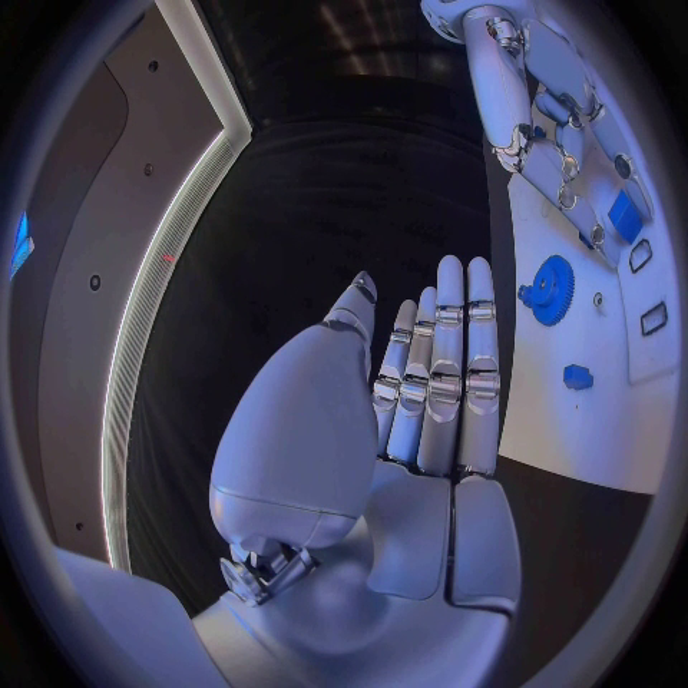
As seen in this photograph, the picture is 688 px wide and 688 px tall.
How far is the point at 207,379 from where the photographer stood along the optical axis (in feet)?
2.065

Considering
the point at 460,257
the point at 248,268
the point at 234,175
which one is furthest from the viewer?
the point at 234,175

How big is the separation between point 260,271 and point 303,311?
10.08 inches

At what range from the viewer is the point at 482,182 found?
626 millimetres

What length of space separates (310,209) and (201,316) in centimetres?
60.4

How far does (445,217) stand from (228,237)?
976mm

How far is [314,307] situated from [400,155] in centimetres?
74.3

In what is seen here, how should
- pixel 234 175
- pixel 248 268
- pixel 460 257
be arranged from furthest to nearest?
pixel 234 175 > pixel 248 268 > pixel 460 257

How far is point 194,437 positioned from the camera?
1.907 feet

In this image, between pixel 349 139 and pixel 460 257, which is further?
pixel 349 139

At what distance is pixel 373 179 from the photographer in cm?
72.5

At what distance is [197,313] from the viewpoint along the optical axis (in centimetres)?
71.7

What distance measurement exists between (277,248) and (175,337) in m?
0.615

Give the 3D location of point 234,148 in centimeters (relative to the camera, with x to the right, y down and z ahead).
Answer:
(-83.7, -116.5, 100.5)

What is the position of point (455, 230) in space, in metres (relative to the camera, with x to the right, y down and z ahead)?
(0.398, -0.337, 0.601)

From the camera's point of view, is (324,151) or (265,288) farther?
(324,151)

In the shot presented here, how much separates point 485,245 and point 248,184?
1.212 m

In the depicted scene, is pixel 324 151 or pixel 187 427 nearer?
pixel 187 427

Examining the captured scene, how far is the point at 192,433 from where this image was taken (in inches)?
23.09

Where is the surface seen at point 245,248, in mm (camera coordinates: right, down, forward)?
(-449, -339, 748)

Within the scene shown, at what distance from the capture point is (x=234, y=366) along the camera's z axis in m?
0.622

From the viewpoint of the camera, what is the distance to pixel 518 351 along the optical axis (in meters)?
0.185

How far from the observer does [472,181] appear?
0.637 metres
